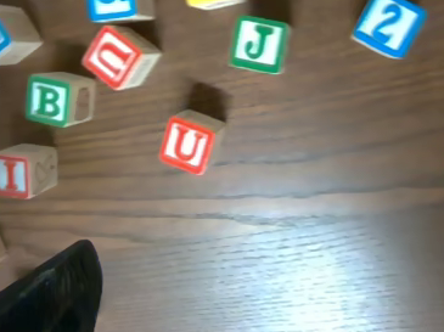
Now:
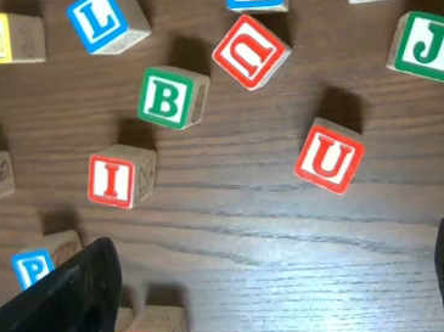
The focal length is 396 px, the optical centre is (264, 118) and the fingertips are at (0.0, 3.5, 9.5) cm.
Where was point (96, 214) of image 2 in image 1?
[10, 207]
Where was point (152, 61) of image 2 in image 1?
[45, 68]
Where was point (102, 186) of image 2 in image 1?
[3, 181]
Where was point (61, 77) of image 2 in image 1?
out of view
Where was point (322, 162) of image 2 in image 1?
[181, 147]
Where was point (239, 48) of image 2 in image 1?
[104, 54]
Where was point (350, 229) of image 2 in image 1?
[225, 205]
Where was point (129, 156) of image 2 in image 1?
[26, 153]
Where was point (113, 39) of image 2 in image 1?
[0, 51]
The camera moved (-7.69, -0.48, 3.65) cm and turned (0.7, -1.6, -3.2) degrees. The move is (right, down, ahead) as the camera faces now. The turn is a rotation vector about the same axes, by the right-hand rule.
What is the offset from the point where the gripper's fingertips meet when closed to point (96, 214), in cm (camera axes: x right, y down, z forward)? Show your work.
Same point in image 1: (10, 207)
Lens distortion: small
Corrected for the turn = (10, 207) rotated by (-0.7, 1.6, 3.2) degrees = (20, 197)
Parallax in x = 20 - 96 = -76 px
Pixels from centre = 20 - 264 = -244 px
Depth = (focal length * move right - pixels from centre * move ahead) / parallax = (396 * (-7.69) - (-244) * 3.65) / (-76) = (-3045.24 - (-890.6)) / (-76) = -2154.64 / (-76) = 28.4 cm
Right of the camera = (x - centre x) * depth / focal length = (96 - 264) * 28.4 / 396 = -12.0 cm
Down from the camera = (y - centre y) * depth / focal length = (214 - 118) * 28.4 / 396 = 6.9 cm
Offset = (right, down, depth) - fingertips = (-12.0, 6.9, 28.4) - (0.0, 3.5, 9.5) = (-12.0, 3.4, 18.9) cm
Would the fingertips close on that exact spot? no
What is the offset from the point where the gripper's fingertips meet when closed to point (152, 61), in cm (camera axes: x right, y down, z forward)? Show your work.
Same point in image 1: (45, 68)
Lens distortion: small
Corrected for the turn = (45, 68) rotated by (-0.7, 1.6, 3.2) degrees = (62, 62)
Parallax in x = 62 - 152 = -90 px
Pixels from centre = 62 - 264 = -202 px
Depth = (focal length * move right - pixels from centre * move ahead) / parallax = (396 * (-7.69) - (-202) * 3.65) / (-90) = (-3045.24 - (-737.3)) / (-90) = -2307.94 / (-90) = 25.6 cm
Right of the camera = (x - centre x) * depth / focal length = (152 - 264) * 25.6 / 396 = -7.2 cm
Down from the camera = (y - centre y) * depth / focal length = (61 - 118) * 25.6 / 396 = -3.7 cm
Offset = (right, down, depth) - fingertips = (-7.2, -3.7, 25.6) - (0.0, 3.5, 9.5) = (-7.2, -7.2, 16.1) cm
Would the fingertips close on that exact spot? no
